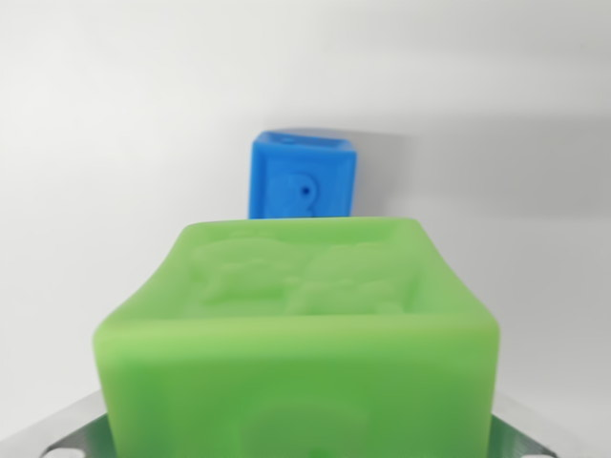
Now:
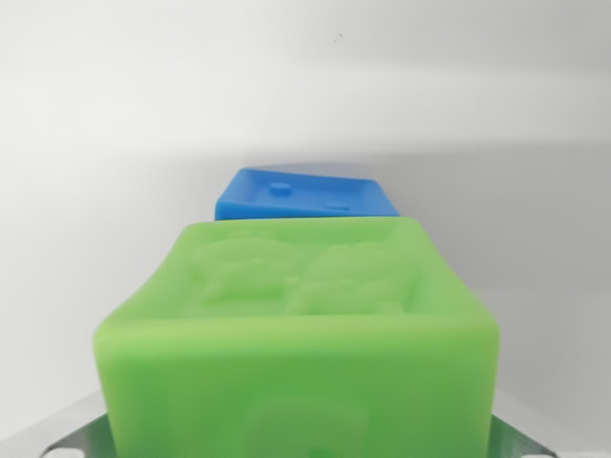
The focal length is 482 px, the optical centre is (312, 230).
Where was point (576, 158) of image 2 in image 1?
[473, 127]
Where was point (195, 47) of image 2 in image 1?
[237, 55]
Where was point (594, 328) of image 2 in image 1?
[491, 240]
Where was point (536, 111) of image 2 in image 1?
[447, 97]
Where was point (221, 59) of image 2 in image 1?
[252, 63]
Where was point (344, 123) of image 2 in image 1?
[328, 104]
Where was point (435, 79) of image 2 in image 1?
[384, 77]
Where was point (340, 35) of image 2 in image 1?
[326, 49]
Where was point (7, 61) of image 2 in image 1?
[120, 63]
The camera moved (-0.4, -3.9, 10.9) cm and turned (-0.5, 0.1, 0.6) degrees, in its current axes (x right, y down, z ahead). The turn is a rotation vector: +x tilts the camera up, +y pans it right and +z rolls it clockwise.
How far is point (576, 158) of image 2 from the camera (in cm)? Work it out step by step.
Same point in image 1: (473, 127)
Lens distortion: small
Corrected for the turn = (473, 127) rotated by (0.5, -0.1, -0.6) degrees = (471, 121)
Shift in x = 471 - 576 = -105 px
Pixels from centre = 471 - 312 = 159 px
Depth = (focal length * move right - pixels from centre * move ahead) / shift = (482 * (-0.4) - 159 * 10.9) / (-105) = (-192.8 - 1733.1) / (-105) = -1925.9 / (-105) = 18.3 cm
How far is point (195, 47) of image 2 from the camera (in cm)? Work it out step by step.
Same point in image 1: (237, 55)
Lens distortion: small
Corrected for the turn = (237, 55) rotated by (0.5, -0.1, -0.6) degrees = (234, 51)
Shift in x = 234 - 195 = 39 px
Pixels from centre = 234 - 312 = -78 px
Depth = (focal length * move right - pixels from centre * move ahead) / shift = (482 * (-0.4) - (-78) * 10.9) / 39 = (-192.8 - (-850.2)) / 39 = 657.4 / 39 = 16.9 cm
